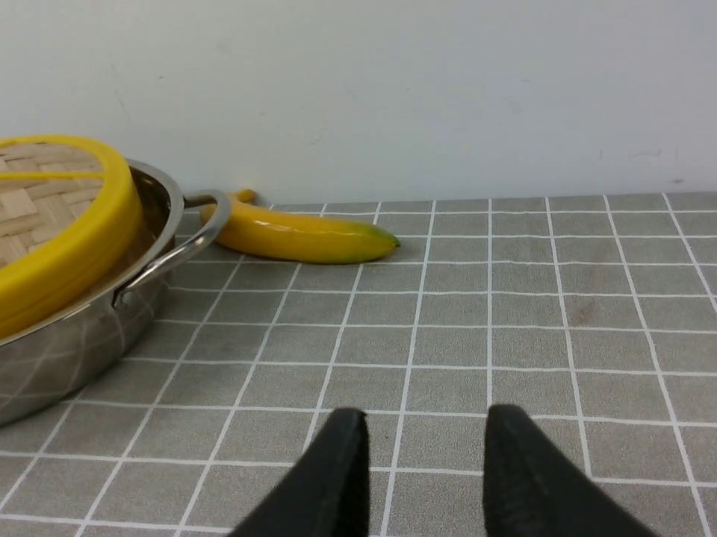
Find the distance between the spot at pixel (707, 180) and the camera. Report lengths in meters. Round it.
0.54 m.

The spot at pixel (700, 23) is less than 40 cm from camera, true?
No.

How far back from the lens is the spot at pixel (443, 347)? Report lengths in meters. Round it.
0.40 m.

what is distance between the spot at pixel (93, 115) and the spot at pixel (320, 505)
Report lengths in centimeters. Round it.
56 cm.

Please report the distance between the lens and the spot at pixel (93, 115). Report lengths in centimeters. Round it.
58 cm.

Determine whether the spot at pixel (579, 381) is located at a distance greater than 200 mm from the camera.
Yes.

